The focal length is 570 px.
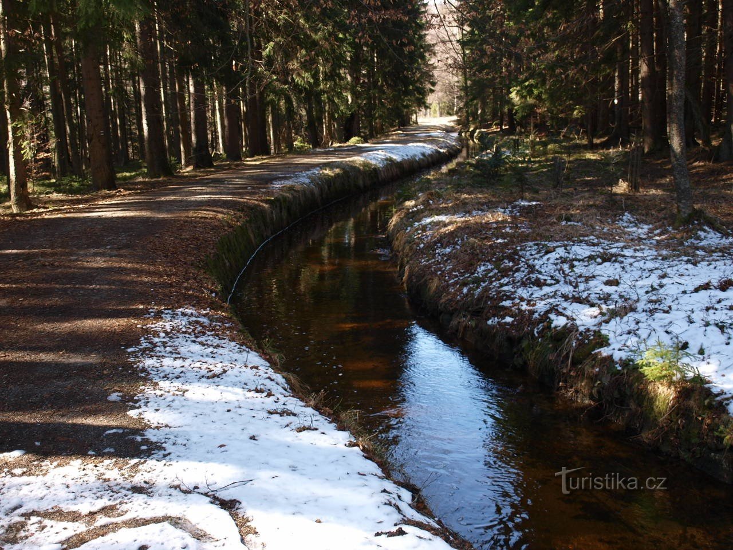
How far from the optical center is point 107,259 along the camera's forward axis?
9.59 m

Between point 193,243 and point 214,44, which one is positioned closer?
point 193,243

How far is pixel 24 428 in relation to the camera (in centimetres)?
469

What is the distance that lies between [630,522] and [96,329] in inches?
241

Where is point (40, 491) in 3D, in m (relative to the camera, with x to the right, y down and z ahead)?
(-2.24, 1.49, 3.89)

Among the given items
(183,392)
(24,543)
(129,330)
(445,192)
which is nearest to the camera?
(24,543)

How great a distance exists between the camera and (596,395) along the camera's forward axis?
6.79m

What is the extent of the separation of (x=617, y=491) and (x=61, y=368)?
18.7 ft

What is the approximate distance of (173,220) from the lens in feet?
40.5

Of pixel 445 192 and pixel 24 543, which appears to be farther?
pixel 445 192

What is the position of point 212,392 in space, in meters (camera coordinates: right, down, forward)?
(-1.54, 1.17, 5.64)

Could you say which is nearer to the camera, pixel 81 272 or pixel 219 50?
pixel 81 272

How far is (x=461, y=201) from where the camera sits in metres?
14.3

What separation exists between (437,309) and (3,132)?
2033 cm

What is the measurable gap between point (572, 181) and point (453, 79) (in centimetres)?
6258

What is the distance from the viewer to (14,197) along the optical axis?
12.8m

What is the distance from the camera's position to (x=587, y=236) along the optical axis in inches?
394

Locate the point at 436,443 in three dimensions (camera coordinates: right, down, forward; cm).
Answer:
(76, 184, 616)

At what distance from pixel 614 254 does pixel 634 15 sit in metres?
8.53

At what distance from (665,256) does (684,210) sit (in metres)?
1.87

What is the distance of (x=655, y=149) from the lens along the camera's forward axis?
60.7ft

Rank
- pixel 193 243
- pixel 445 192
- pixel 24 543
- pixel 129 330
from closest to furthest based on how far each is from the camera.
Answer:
pixel 24 543
pixel 129 330
pixel 193 243
pixel 445 192

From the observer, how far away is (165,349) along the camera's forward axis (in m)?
6.51
